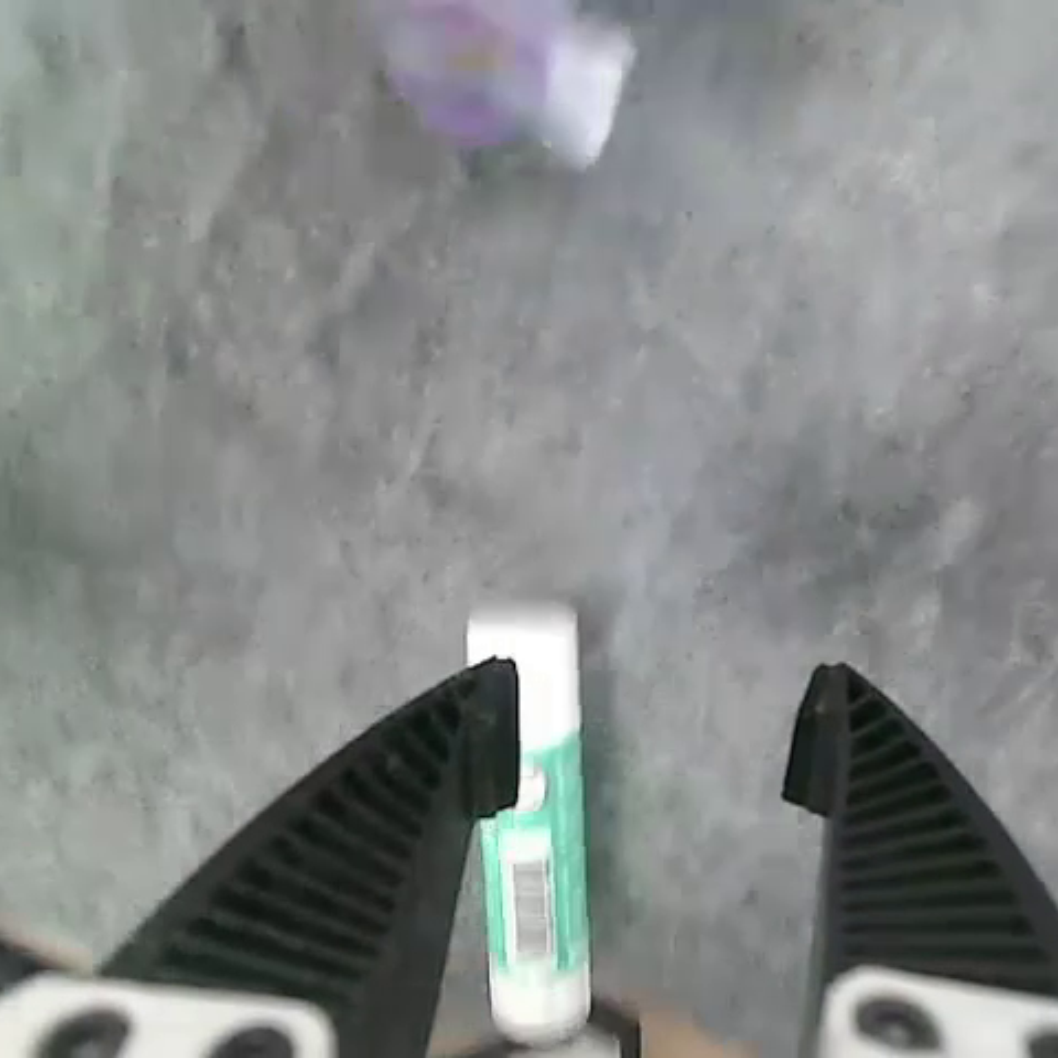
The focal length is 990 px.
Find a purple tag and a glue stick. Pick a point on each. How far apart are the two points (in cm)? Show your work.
Purple tag: at (501, 54), depth ≈ 17.4 cm
Glue stick: at (525, 884), depth ≈ 17.9 cm
Offset in the image plane ≈ 14.7 cm
Depth offset = 17.9 − 17.4 = 0.5 cm
Total distance = √(offset in the image plane² + depth offset²) = √(14.7² + 0.5²) = 14.7 cm
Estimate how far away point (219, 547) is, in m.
0.19
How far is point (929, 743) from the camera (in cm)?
11.3
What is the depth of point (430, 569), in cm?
18.7
